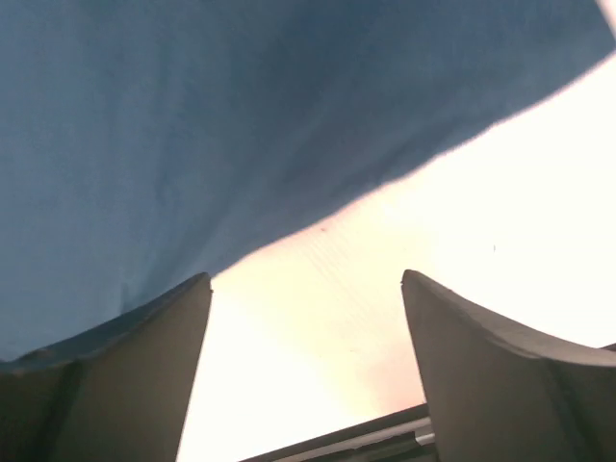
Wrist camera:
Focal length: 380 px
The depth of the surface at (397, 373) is 30 cm.
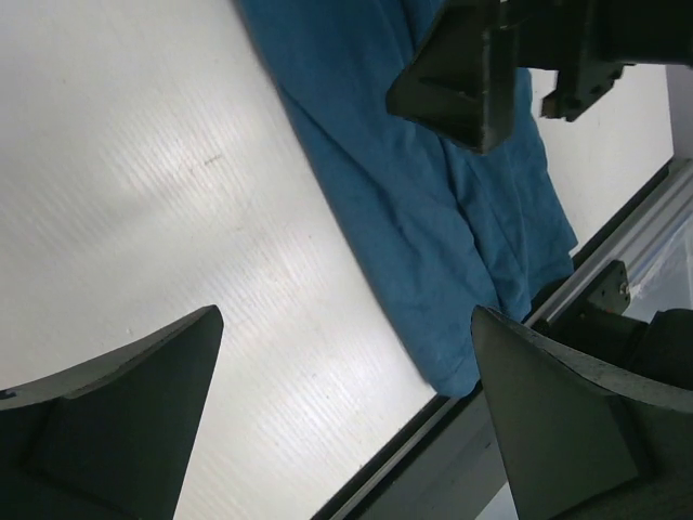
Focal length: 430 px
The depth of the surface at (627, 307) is 52 cm.
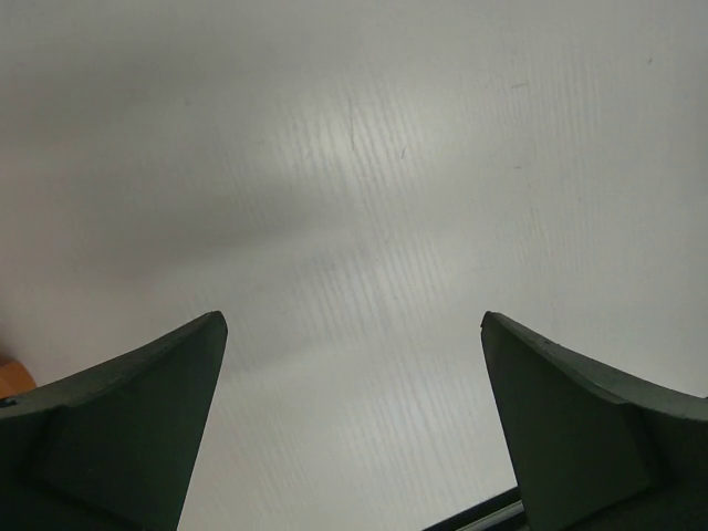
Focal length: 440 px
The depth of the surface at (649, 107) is 25 cm.
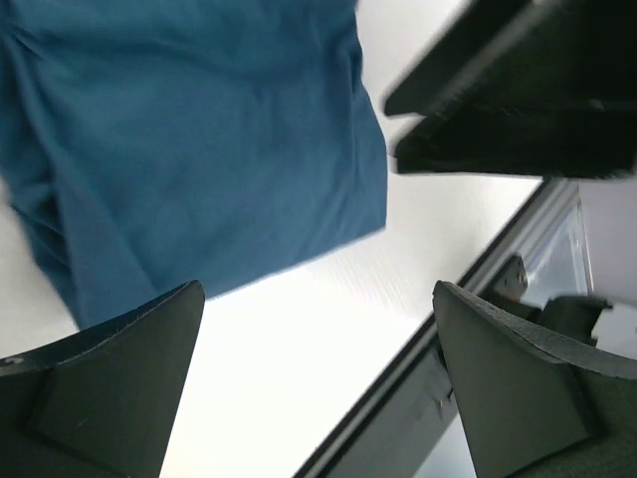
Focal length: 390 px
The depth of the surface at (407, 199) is 40 cm.
